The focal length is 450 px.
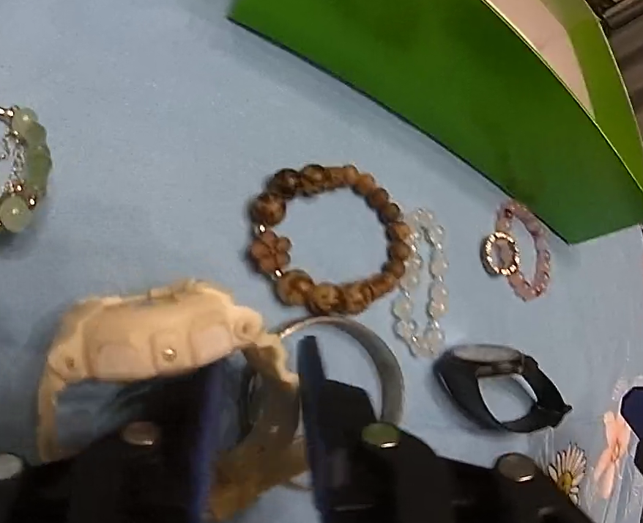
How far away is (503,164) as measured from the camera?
0.729ft

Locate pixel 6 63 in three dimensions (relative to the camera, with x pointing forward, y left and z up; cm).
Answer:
(10.3, 9.5, 6.0)

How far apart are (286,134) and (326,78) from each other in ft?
0.13

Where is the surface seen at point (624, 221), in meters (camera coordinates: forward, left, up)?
(0.246, -0.201, 0.022)

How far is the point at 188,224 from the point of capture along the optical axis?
131 millimetres

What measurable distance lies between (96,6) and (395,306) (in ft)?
0.52

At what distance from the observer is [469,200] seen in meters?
0.22

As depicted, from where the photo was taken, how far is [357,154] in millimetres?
180

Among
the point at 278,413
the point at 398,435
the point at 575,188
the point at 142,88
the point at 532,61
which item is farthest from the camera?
the point at 575,188

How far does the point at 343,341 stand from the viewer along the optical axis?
0.16 meters

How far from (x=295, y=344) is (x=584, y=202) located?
203 millimetres

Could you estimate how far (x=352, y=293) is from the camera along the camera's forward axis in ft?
0.51

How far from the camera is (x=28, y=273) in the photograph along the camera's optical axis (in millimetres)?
100

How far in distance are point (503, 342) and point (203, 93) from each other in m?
0.18

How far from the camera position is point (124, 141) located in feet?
0.41

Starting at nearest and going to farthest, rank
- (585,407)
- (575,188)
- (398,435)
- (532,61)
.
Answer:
(398,435) < (532,61) < (575,188) < (585,407)

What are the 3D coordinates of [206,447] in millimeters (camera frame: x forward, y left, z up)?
(76, 20, -35)

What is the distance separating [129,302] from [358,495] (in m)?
0.06

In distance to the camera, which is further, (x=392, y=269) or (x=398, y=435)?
(x=392, y=269)

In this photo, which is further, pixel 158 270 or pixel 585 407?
pixel 585 407

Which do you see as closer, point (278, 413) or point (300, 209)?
point (278, 413)

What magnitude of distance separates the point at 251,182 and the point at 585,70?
327mm

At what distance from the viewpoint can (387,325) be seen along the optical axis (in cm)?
17.0
